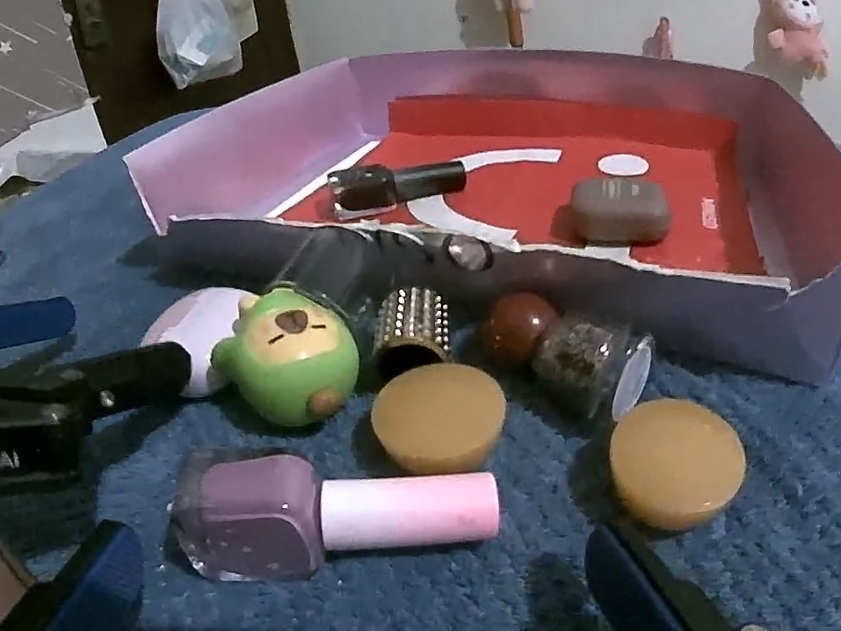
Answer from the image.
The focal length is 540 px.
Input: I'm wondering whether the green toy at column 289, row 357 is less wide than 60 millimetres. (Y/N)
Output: Y
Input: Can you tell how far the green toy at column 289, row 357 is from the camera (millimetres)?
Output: 156 millimetres
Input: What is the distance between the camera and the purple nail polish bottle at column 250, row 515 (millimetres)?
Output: 114 millimetres
